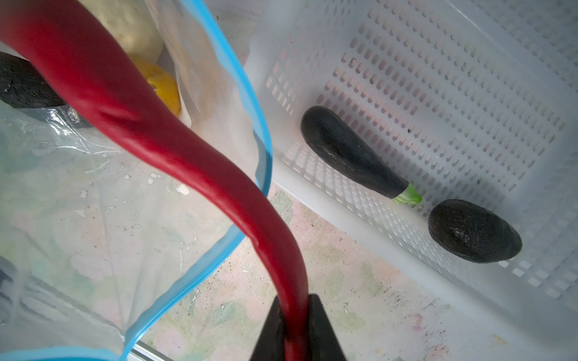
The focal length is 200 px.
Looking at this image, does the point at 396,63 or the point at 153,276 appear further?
the point at 153,276

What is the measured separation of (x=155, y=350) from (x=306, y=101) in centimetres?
39.7

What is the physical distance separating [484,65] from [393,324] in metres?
0.32

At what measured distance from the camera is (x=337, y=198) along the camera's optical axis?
16.8cm

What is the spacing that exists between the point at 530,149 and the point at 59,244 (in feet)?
2.00

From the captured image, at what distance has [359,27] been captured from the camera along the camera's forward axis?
0.722 ft

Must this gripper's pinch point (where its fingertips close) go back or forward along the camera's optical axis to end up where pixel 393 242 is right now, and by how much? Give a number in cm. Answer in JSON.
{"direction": "forward", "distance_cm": 6.9}

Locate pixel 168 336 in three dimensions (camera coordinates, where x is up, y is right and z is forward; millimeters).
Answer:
(-203, -186, 299)

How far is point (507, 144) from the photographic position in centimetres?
23.9

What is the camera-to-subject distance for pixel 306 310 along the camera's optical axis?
79 mm

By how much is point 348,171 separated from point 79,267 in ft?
1.25

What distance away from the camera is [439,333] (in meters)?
0.29

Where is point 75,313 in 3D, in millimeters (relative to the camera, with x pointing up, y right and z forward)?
(-169, -320, 295)

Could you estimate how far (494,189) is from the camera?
250 millimetres

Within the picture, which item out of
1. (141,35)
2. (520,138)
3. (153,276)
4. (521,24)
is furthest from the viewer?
(153,276)

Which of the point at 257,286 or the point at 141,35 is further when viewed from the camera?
the point at 257,286

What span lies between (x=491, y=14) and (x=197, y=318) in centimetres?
49.5

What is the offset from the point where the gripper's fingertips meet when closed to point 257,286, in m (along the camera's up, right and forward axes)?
(-0.076, -0.050, 0.187)

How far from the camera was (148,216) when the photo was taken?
0.870ft

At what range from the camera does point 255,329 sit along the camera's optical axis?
0.29 metres

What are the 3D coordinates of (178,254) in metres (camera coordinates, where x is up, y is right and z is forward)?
(-0.083, -0.157, 0.275)

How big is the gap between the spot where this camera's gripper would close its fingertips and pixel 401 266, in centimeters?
11.1

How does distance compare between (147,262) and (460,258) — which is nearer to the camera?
(460,258)

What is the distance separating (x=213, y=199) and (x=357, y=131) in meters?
0.21

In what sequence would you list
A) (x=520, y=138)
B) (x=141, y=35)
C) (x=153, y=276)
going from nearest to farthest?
(x=141, y=35) < (x=520, y=138) < (x=153, y=276)

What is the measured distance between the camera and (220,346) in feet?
0.99

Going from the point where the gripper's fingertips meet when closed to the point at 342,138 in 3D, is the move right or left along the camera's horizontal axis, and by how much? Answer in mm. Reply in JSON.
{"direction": "right", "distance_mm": 49}
